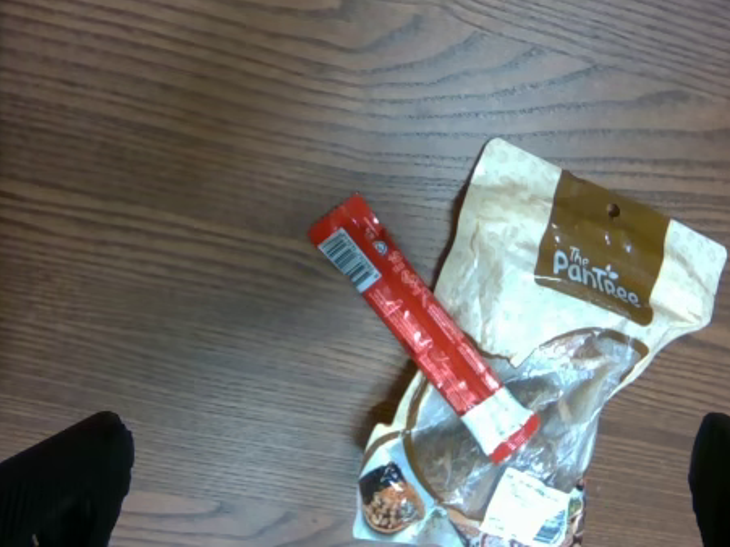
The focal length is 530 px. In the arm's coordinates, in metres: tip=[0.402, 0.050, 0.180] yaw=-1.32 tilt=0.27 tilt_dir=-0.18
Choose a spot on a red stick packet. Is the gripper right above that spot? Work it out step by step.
Red stick packet: at (348, 237)
Spot straight below the gripper: (361, 249)
Error right in the picture: about -0.007 m
Error up in the picture: about 0.007 m
Picture right, in the arm's axes = (cos(yaw), sin(yaw)) = (cos(-1.32), sin(-1.32)) = (0.248, -0.969)
Picture up, in the arm's axes = (-sin(yaw), cos(yaw)) = (0.969, 0.248)
Move = error right * picture right + error up * picture up = -0.007 * (0.248, -0.969) + 0.007 * (0.969, 0.248) = (0.005, 0.009) m
New position = tip + move = (0.402, 0.050) + (0.005, 0.009) = (0.407, 0.059) m
Length of the move = sqrt(0.005^2 + 0.009^2) = 0.010 m
Lined up (within 0.02 m)? 0.010 < 0.02, so yes
